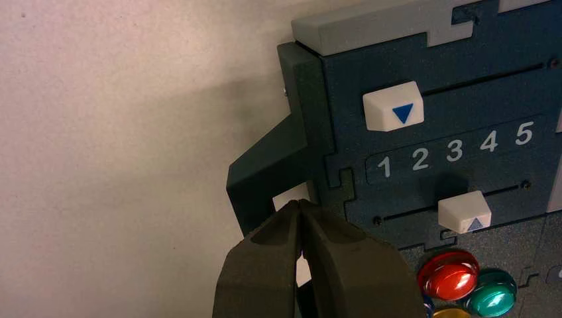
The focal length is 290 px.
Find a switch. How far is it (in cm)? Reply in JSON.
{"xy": [393, 105], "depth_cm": 9.2}
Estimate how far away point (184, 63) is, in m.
0.17
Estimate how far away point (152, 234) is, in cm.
23.0
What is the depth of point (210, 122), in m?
0.19
